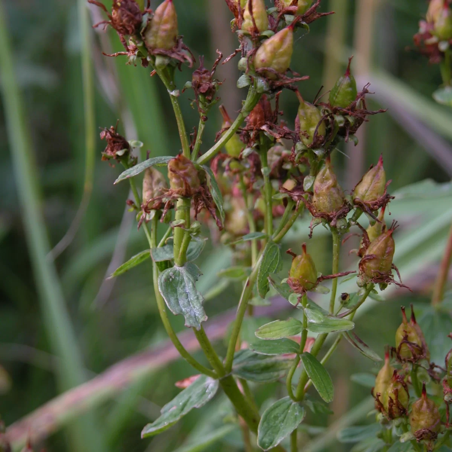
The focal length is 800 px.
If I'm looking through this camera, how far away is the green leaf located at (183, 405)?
131 millimetres
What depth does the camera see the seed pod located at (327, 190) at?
116 millimetres
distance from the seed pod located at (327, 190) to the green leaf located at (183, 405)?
44 millimetres
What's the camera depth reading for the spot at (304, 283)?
119 millimetres
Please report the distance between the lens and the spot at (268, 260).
126 millimetres
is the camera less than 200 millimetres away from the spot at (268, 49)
yes
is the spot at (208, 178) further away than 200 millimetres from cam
no
